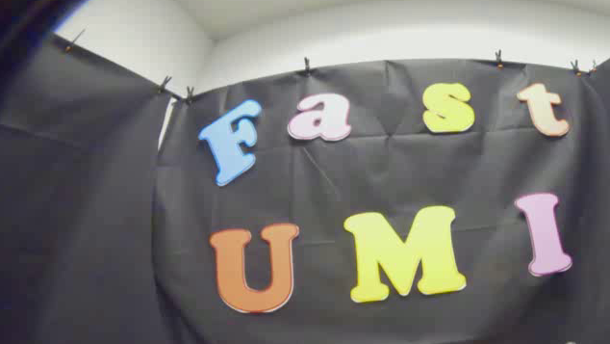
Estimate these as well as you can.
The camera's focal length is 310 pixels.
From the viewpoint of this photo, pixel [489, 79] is 125.3 cm away.
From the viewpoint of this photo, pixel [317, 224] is 103.2 cm away.
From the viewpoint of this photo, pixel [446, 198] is 98.1 cm away.
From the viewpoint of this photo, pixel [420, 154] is 109.2 cm away.
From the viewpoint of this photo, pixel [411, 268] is 86.6 cm away.
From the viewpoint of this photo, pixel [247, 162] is 125.2 cm away.
